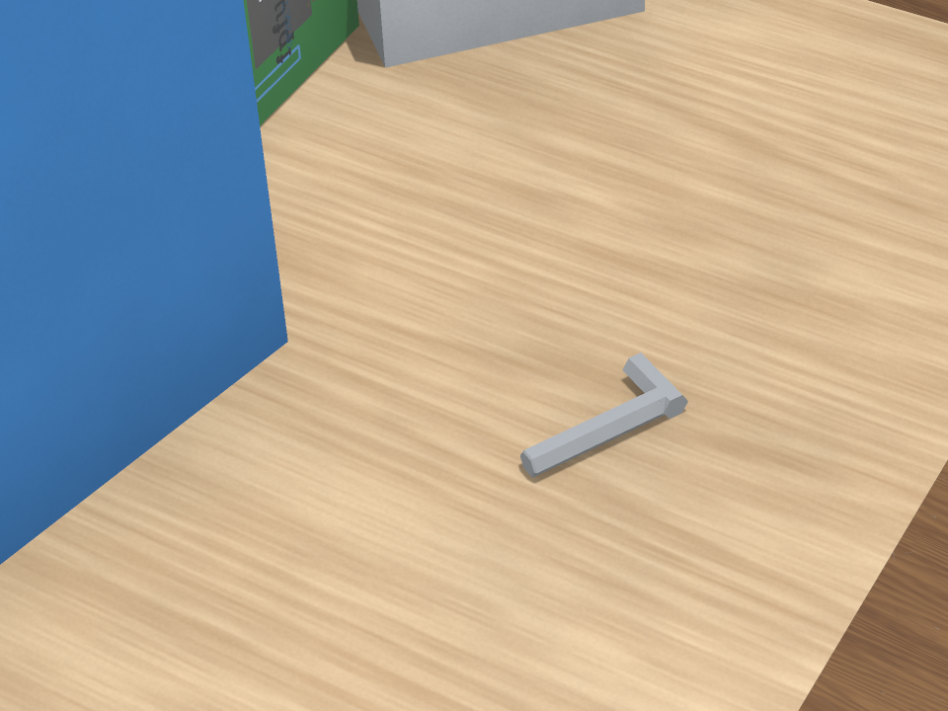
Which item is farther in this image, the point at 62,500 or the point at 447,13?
the point at 447,13

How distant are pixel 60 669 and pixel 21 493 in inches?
1.43

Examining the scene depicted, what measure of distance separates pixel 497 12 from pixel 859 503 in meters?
0.170

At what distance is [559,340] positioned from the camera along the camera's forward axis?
0.472 metres

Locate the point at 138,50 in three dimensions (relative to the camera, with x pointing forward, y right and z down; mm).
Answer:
(398, -60, -54)

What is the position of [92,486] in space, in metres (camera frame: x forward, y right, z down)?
(0.444, -0.076, 0.026)

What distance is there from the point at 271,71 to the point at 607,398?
0.125 meters

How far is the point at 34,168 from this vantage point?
39.0 cm

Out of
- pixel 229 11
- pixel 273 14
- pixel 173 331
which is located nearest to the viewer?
pixel 229 11

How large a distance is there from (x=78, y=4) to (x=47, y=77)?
0.014 metres

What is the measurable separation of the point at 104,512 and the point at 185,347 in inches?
1.44

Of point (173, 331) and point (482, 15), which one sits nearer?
point (173, 331)

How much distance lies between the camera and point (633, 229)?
49.7 cm

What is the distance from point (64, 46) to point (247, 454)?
0.338 ft

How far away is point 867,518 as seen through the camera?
432mm

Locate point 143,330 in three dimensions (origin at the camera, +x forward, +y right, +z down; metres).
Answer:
(0.434, -0.064, -0.005)

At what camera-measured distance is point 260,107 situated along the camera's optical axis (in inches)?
20.65

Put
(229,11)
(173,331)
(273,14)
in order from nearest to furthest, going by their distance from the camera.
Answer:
(229,11) < (173,331) < (273,14)

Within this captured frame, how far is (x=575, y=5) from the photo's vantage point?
0.549 meters

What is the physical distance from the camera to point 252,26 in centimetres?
50.9

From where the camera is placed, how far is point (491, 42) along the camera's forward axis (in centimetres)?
54.8

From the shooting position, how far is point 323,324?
0.478 metres

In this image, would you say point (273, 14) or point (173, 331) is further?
point (273, 14)
